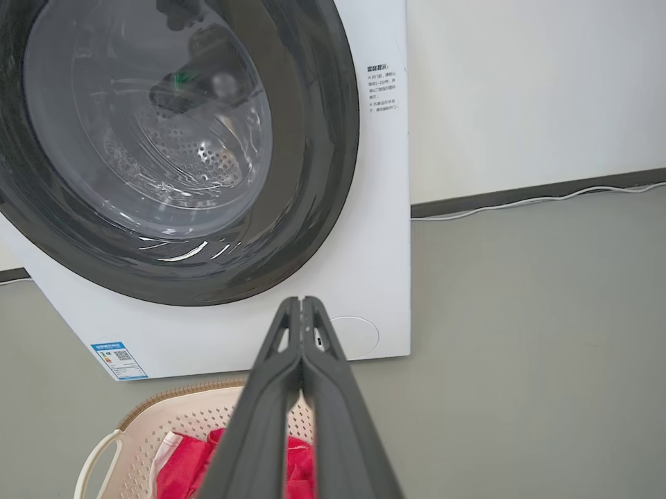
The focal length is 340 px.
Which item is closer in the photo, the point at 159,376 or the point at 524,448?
the point at 524,448

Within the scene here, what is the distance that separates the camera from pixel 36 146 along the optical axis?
0.39 meters

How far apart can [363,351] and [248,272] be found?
240 mm

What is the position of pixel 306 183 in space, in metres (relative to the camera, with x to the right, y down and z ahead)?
(-0.030, -0.075, 0.397)

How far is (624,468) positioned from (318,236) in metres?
0.42

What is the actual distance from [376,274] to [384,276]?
1.3cm

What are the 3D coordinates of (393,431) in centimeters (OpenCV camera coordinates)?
(8.2, 24.8, 45.3)

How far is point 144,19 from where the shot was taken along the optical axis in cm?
33.8

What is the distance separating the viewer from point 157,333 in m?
0.53

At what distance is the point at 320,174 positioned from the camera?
395mm

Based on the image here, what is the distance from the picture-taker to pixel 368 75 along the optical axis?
368mm

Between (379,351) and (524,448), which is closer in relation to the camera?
(524,448)

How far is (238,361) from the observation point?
1.879 feet

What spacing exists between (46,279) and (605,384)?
2.605 ft

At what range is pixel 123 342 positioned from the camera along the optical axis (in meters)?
0.54

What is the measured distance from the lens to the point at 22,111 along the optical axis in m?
0.37

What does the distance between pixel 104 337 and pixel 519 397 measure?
645 millimetres

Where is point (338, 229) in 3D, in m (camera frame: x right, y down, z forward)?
(0.006, -0.025, 0.451)

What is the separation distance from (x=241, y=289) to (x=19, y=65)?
0.36 m

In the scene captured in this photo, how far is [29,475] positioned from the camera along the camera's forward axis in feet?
1.59
